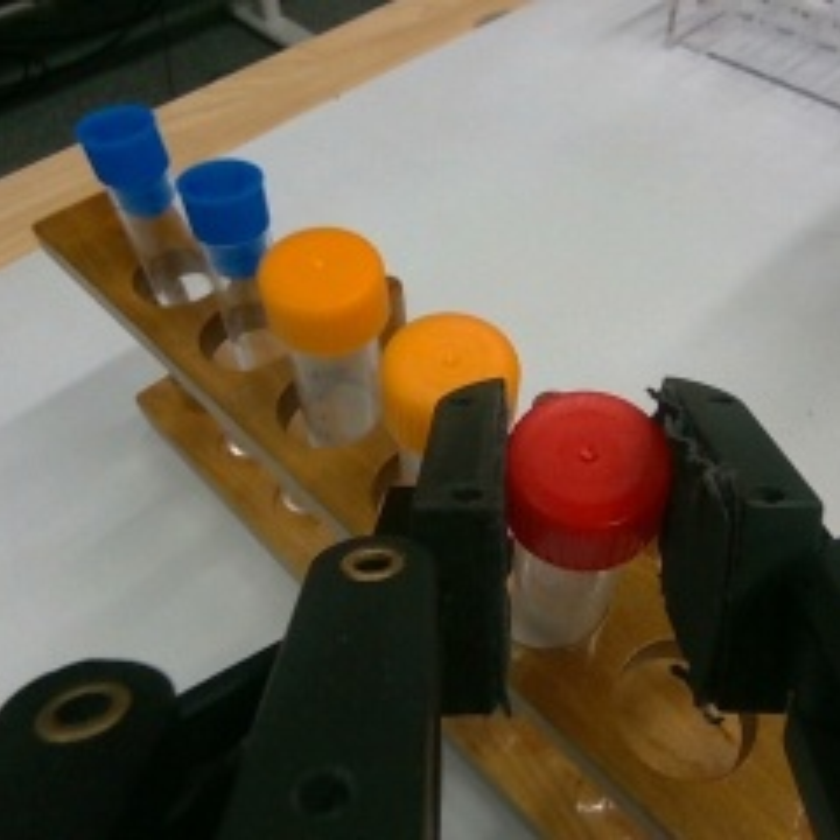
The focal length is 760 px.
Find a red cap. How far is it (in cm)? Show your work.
Position in the image: (586, 449)
Edges: (589, 393), (589, 568)
Apparent span = 568 − 393 = 175 px
Real span ≈ 2.0 cm
Depth = focal length × real span ÷ apparent span = 760 × 2.0 ÷ 175 = 8.7 cm
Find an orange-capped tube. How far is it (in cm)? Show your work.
Position in the image: (453, 351)
Edges: (386, 419), (505, 339)
Apparent span = √((505 − 386)² + (419 − 339)²) = 143 px
Real span ≈ 1.9 cm
Depth = focal length × real span ÷ apparent span = 760 × 1.9 ÷ 143 = 10.1 cm
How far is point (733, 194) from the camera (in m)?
0.344
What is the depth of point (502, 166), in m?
0.357
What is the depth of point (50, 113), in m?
1.505
